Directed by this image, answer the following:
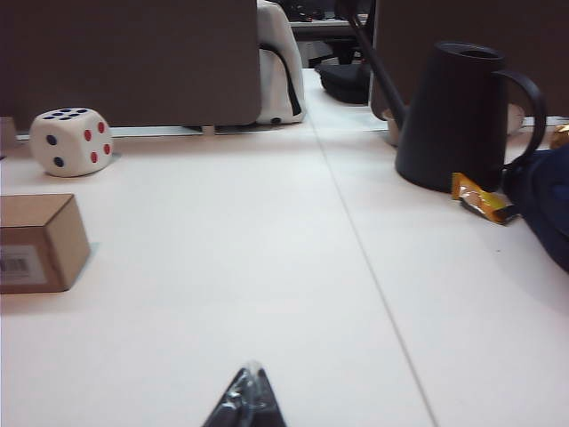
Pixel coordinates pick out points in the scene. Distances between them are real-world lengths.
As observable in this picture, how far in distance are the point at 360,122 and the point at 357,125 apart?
0.096 feet

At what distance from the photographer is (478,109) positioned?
49.1 cm

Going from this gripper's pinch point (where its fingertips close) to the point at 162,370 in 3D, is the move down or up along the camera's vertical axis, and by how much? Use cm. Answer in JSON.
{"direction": "down", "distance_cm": 7.5}

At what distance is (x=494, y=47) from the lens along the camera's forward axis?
674 mm

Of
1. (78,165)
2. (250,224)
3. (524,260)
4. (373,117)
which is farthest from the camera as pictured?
(373,117)

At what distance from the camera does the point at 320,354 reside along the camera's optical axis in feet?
0.979

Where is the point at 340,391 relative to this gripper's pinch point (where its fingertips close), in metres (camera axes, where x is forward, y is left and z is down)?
(0.175, -0.043, 0.082)

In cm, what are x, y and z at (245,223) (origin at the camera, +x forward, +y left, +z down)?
(46.7, 5.1, 1.3)

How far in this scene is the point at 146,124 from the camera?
0.731 metres

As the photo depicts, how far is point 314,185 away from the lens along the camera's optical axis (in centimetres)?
56.0

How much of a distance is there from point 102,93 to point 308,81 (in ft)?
2.130

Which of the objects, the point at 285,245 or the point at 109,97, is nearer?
the point at 285,245

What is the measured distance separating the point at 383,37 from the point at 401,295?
1.559ft

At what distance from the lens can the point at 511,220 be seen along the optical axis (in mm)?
470

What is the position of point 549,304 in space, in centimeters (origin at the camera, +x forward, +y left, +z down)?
(34.3, -22.0, 7.8)

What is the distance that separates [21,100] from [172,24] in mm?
296

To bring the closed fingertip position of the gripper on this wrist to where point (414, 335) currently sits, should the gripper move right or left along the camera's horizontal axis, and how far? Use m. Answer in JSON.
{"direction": "right", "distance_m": 0.106}

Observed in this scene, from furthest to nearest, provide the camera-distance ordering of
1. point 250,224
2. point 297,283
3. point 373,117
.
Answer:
1. point 373,117
2. point 250,224
3. point 297,283

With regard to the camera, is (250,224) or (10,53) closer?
(250,224)

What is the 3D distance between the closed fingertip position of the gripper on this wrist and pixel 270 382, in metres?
0.198

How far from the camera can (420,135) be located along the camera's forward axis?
0.535 meters

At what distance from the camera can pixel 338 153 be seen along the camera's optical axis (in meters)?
0.670

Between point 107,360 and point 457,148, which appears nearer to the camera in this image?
point 107,360

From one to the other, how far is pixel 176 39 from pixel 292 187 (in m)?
0.332

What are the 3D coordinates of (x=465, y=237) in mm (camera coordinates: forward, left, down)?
(438, -190, 28)

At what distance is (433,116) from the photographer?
516 mm

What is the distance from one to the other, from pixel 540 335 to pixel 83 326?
35.9 centimetres
